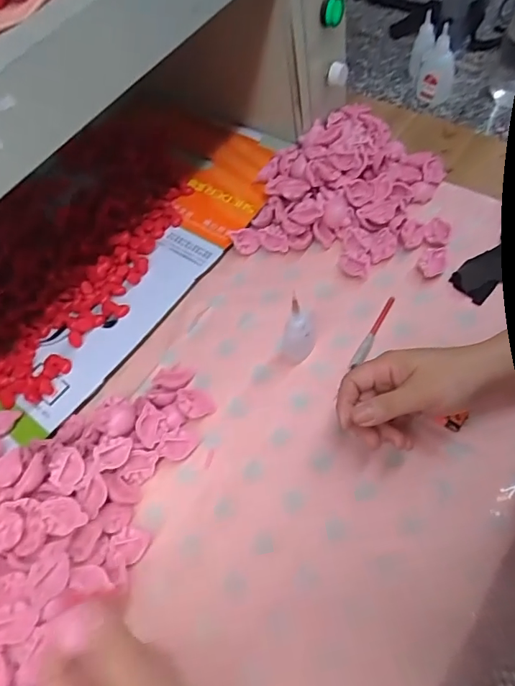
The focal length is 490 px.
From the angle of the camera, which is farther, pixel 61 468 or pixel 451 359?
pixel 61 468

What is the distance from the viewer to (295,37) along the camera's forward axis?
1.646 ft

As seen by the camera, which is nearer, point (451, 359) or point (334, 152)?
point (451, 359)

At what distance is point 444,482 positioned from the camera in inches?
15.94

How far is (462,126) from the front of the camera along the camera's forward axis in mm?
588

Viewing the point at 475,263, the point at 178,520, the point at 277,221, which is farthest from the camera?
the point at 277,221

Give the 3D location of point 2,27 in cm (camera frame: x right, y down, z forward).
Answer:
(-16.5, -20.5, 31.7)

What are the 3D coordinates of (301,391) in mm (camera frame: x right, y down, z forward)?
(41, 45, 456)

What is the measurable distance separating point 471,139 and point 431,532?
1.471 feet

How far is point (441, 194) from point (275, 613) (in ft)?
1.468

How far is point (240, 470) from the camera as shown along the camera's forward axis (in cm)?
43.5

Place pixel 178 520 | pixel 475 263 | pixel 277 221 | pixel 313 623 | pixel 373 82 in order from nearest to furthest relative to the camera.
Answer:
pixel 313 623, pixel 178 520, pixel 475 263, pixel 277 221, pixel 373 82

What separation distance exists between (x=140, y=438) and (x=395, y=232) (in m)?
0.327

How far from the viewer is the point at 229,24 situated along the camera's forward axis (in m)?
0.433

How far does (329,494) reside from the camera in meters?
0.422

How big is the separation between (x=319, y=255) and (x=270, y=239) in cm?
5.7

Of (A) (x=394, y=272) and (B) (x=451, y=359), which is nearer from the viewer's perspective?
(B) (x=451, y=359)

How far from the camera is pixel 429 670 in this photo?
1.131 ft

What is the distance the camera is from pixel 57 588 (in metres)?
0.374

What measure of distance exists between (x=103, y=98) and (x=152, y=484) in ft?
1.100

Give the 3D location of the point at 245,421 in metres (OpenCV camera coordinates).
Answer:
(-0.011, 0.072, 0.449)

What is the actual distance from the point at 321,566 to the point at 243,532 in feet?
0.226

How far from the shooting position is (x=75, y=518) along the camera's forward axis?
39.1 cm
